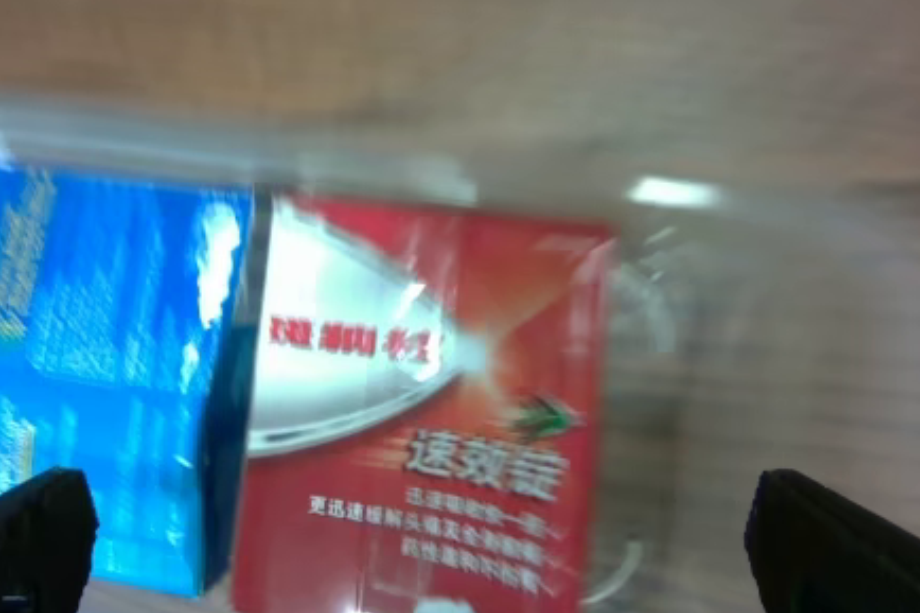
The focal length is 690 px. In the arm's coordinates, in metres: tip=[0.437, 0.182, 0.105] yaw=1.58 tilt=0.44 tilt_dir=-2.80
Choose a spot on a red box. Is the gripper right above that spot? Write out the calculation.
Red box: pixel (414, 505)
Spot straight below the gripper: (442, 435)
Error right in the image ≈ -0.005 m
Error up in the image ≈ -0.014 m
Image right, in the arm's axes = (cos(yaw), sin(yaw)) = (cos(1.58), sin(1.58)) = (-0.009, 1.000)
Image up, in the arm's axes = (-sin(yaw), cos(yaw)) = (-1.000, -0.009)
Move = error right × image right + error up × image up = -0.005 × (-0.009, 1.000) + (-0.014) × (-1.000, -0.009) = (0.014, -0.005) m
Target = tip + move = (0.437, 0.182) + (0.014, -0.005) = (0.451, 0.177) m
Length of the move = √(0.014² + (-0.005)²) = 0.015 m
Lined up (within 0.02 m)? 0.015 < 0.02, so yes
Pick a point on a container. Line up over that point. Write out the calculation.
Container: pixel (779, 340)
Spot straight below the gripper: (442, 435)
Error right in the image ≈ 0.086 m
Error up in the image ≈ 0.011 m
Image right, in the arm's axes = (cos(yaw), sin(yaw)) = (cos(1.58), sin(1.58)) = (-0.009, 1.000)
Image up, in the arm's axes = (-sin(yaw), cos(yaw)) = (-1.000, -0.009)
Move = error right × image right + error up × image up = 0.086 × (-0.009, 1.000) + 0.011 × (-1.000, -0.009) = (-0.012, 0.086) m
Target = tip + move = (0.437, 0.182) + (-0.012, 0.086) = (0.425, 0.268) m
Length of the move = √((-0.012)² + 0.086²) = 0.087 m
Already lined up (within 0.02 m)? 0.087 ≥ 0.02, so no
